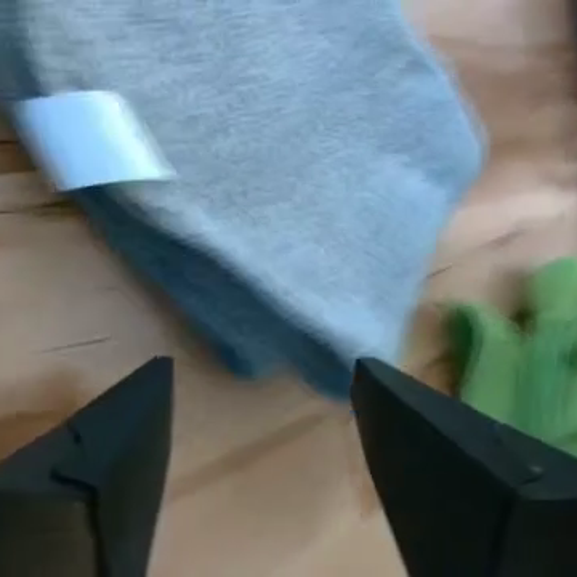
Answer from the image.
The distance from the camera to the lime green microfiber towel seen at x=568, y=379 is 21.0 cm.
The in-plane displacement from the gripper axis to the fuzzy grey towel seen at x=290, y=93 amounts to 1.1 cm to the right and 5.9 cm up.
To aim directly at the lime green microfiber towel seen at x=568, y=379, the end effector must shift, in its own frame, down.
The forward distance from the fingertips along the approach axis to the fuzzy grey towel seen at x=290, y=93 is 8.8 cm.
